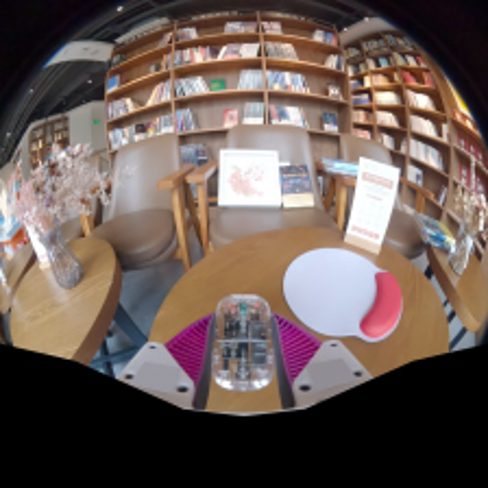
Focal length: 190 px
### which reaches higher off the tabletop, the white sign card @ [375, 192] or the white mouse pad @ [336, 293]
white sign card

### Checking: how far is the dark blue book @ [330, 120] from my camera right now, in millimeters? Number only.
1564

